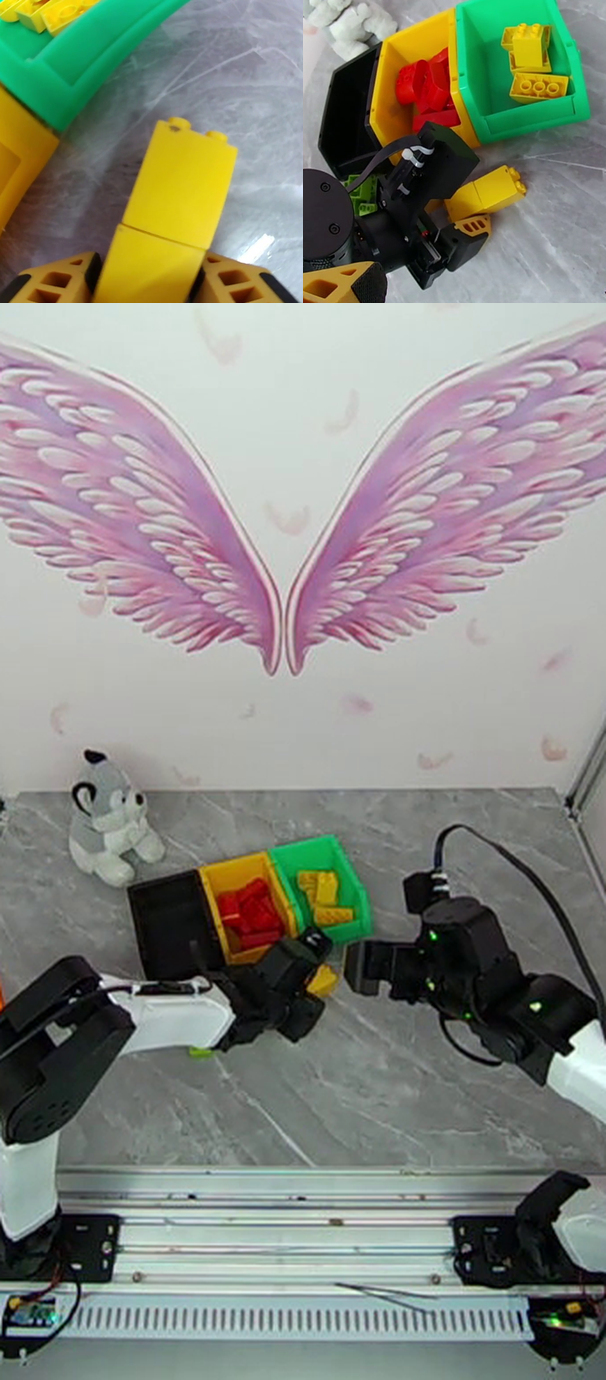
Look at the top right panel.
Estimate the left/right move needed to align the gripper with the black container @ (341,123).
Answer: Roughly 25.0 cm to the left for the black container @ (341,123).
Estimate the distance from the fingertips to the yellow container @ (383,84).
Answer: 30.6 cm in a straight line.
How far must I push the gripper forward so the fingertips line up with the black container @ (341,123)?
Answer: 30.0 cm from the fingertips.
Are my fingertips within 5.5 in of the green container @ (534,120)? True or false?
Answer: false
